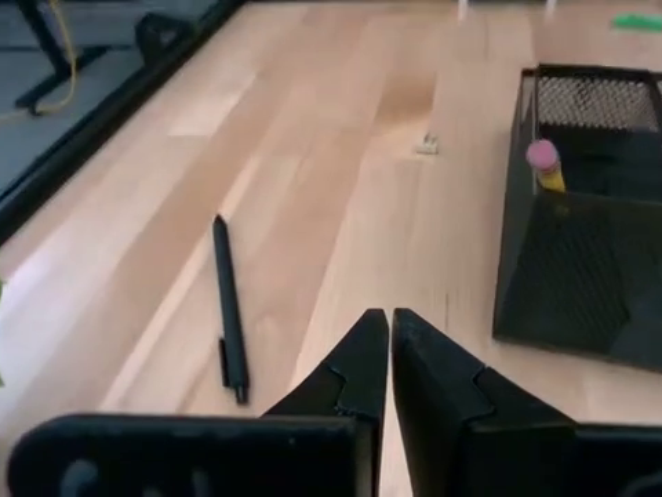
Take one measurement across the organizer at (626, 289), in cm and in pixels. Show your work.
Real size ~ 13.6 cm
Edge pixels: (628, 362), (656, 75)
Apparent size = sqrt((656 - 628)**2 + (362 - 75)**2) = 288 px
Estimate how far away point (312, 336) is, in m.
0.248
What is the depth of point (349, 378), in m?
0.069
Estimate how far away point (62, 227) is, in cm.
33.3
